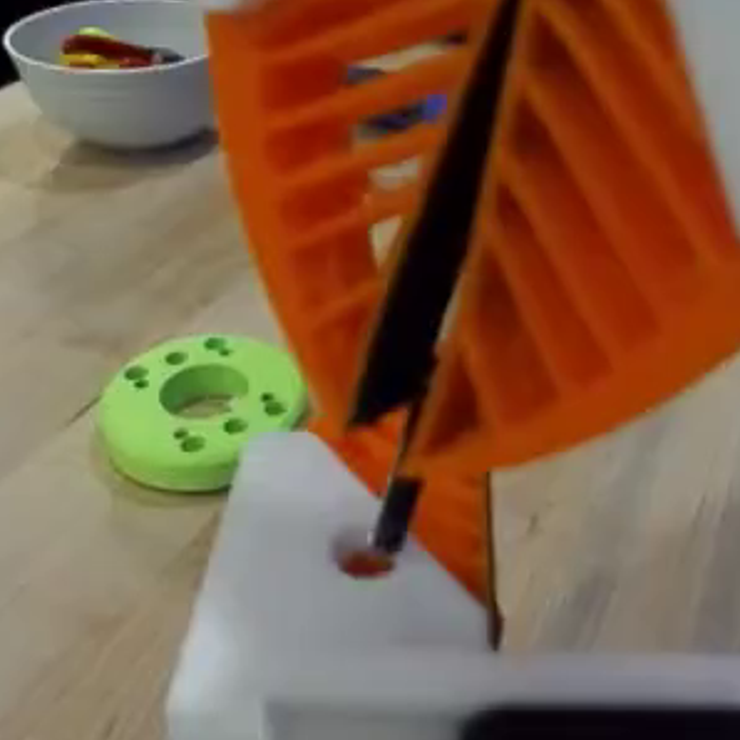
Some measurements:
### Please work out how wide the green disc is.
about 8.6 centimetres

### What depth does the camera see the white bowl at?
about 57.9 centimetres

